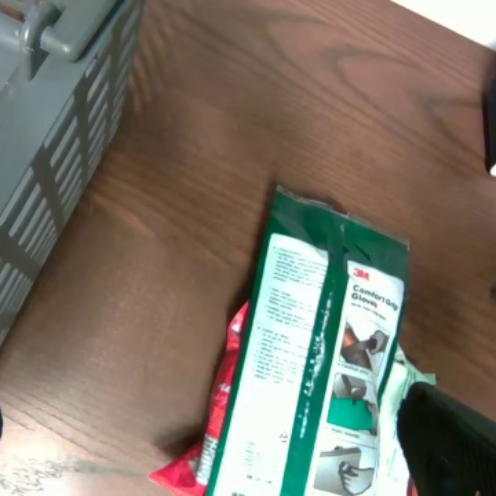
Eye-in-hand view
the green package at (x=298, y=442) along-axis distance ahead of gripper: 16.4 cm
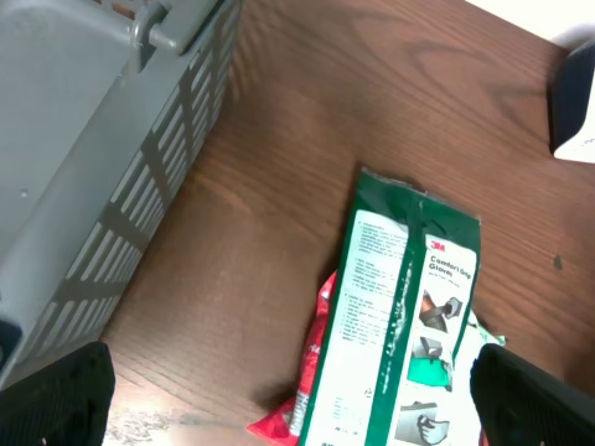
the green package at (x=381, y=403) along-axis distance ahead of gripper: 16.1 cm
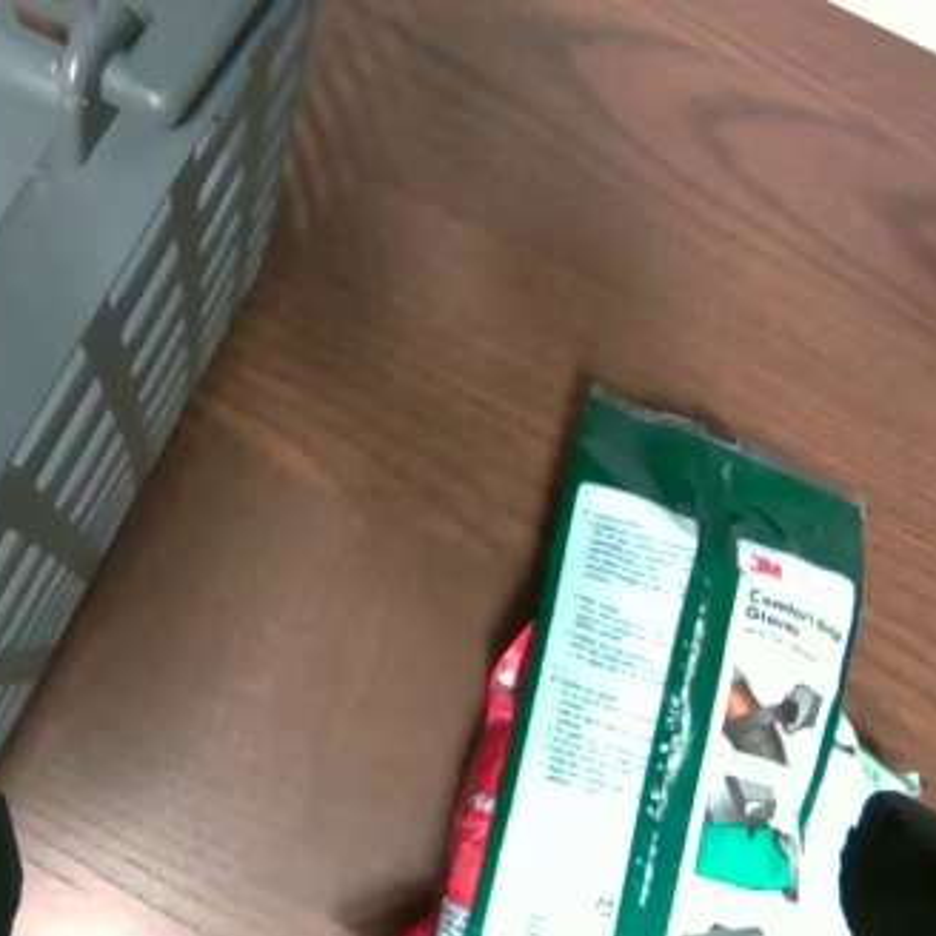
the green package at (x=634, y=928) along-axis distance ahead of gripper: 16.1 cm
